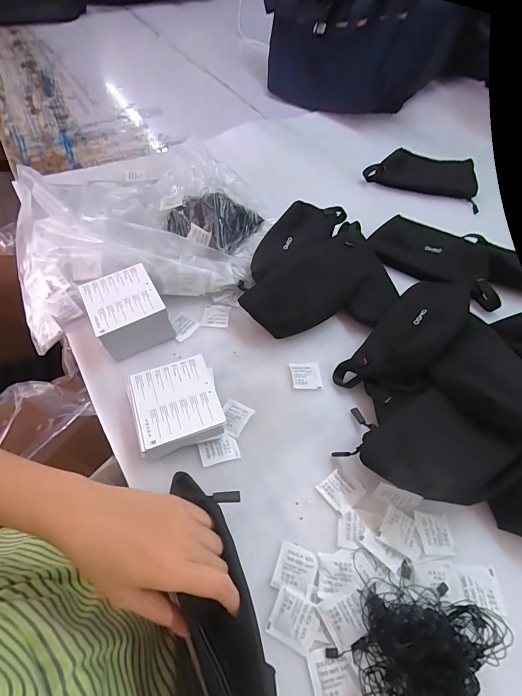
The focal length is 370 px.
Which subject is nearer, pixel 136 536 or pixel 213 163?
pixel 136 536

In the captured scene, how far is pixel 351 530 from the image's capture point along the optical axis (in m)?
0.377

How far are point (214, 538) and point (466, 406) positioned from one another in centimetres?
27.9

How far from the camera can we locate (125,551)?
262 millimetres

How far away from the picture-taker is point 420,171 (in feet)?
2.377

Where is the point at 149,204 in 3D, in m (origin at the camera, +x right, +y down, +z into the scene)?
(-0.183, -0.235, 0.606)

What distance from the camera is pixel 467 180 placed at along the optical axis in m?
0.707

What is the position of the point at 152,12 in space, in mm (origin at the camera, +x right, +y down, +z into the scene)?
(-385, -1189, 1313)

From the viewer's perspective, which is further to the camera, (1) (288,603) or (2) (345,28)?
(2) (345,28)

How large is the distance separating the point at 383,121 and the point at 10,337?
3.690ft

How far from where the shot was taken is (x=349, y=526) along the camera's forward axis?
0.380 metres

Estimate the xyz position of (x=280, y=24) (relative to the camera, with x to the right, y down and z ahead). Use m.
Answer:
(0.054, -0.895, 1.023)

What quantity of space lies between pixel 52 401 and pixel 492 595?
0.683 metres

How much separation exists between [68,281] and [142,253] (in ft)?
0.355

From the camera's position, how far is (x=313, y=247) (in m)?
0.549

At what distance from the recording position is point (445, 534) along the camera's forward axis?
37.6 cm

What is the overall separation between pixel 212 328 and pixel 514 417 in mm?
375

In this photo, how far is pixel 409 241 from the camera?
0.608 meters

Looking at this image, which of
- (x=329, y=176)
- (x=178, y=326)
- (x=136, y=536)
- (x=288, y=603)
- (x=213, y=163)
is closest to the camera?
(x=136, y=536)

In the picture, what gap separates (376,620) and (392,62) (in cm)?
103.2

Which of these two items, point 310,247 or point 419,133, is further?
point 419,133

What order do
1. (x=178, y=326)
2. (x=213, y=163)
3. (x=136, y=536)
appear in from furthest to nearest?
(x=213, y=163)
(x=178, y=326)
(x=136, y=536)

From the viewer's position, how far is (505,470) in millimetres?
356
